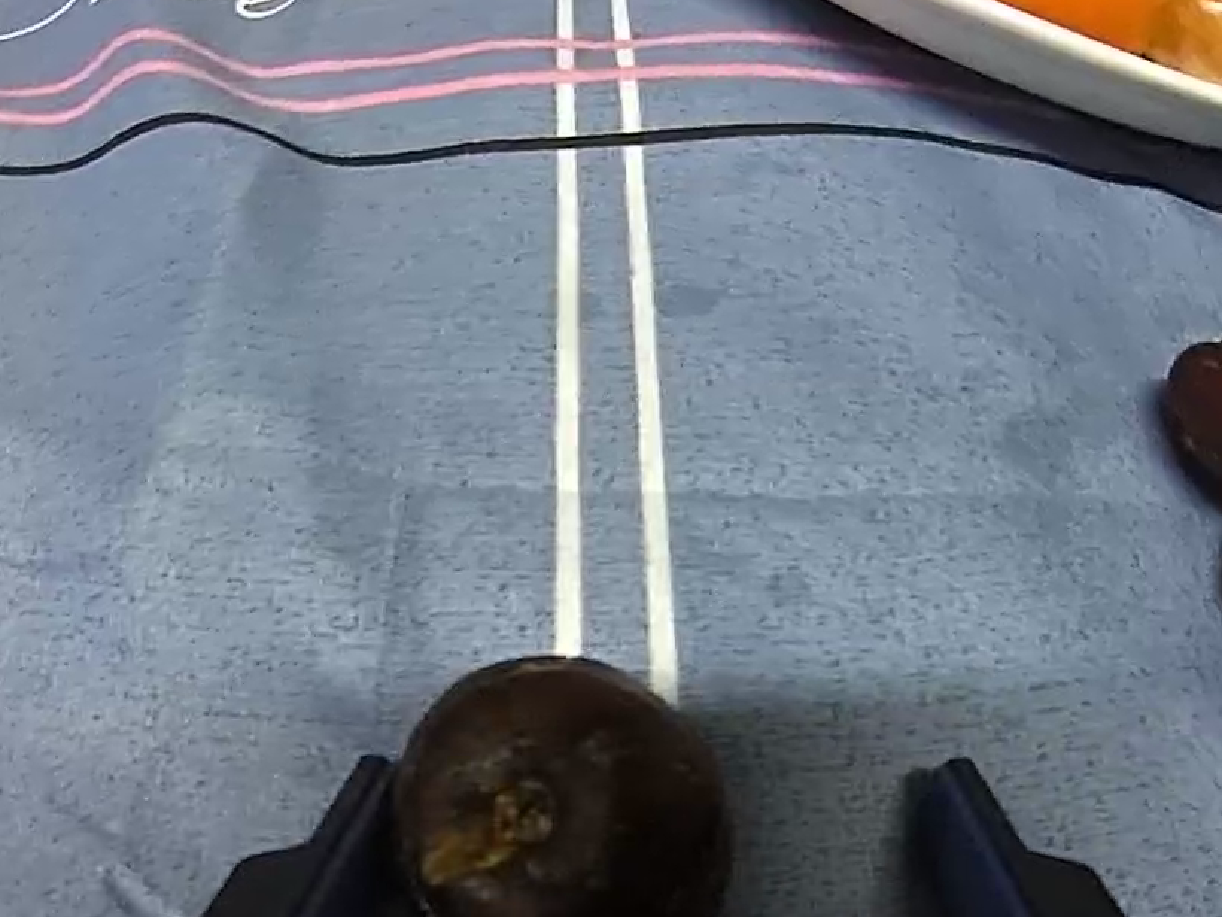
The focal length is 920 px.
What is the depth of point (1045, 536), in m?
0.142
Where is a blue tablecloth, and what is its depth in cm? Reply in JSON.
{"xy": [215, 421], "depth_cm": 13.8}
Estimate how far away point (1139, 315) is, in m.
0.164
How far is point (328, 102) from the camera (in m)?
0.178
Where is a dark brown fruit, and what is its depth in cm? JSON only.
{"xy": [561, 825], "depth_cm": 9.6}
